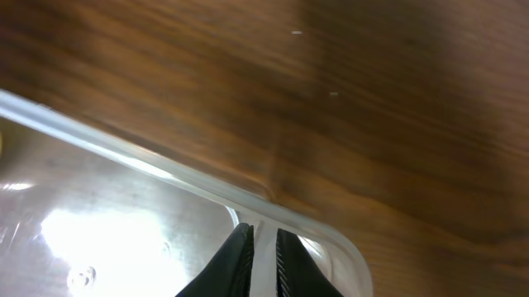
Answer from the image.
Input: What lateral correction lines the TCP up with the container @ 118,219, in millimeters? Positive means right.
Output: -85
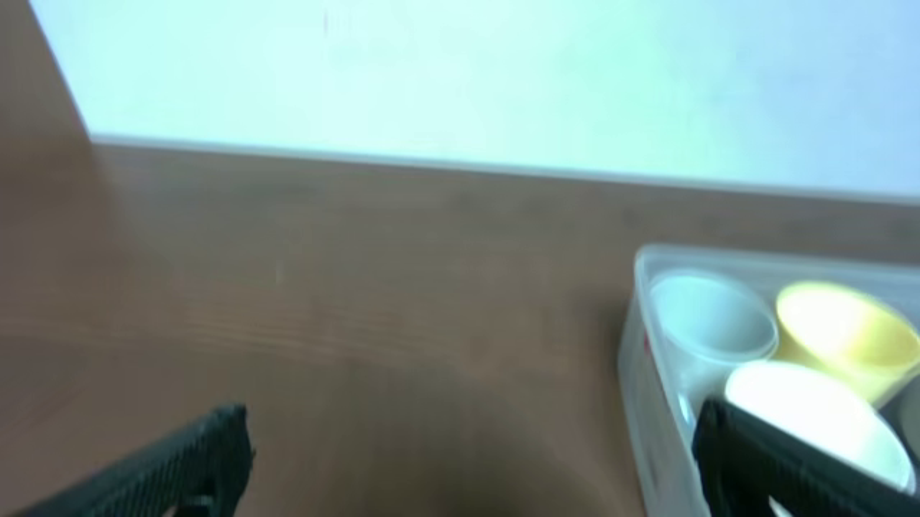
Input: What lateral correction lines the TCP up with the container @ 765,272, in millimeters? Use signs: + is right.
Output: +205
